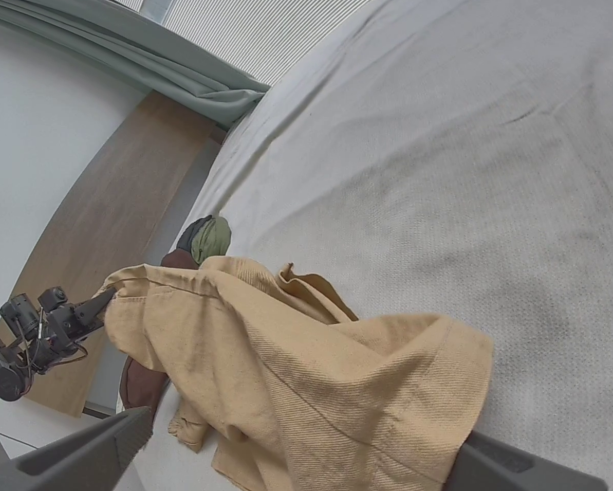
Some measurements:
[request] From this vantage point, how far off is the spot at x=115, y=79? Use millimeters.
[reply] Approximately 1080 mm.
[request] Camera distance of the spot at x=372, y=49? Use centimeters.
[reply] Approximately 44.6 cm.
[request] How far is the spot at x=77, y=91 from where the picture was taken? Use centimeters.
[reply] Approximately 92.6 cm.
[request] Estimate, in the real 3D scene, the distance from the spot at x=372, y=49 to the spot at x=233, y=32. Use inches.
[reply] Approximately 35.4 in.
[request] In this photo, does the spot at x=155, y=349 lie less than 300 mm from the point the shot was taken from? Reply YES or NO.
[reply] YES.
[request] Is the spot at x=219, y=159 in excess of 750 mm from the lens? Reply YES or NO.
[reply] YES.
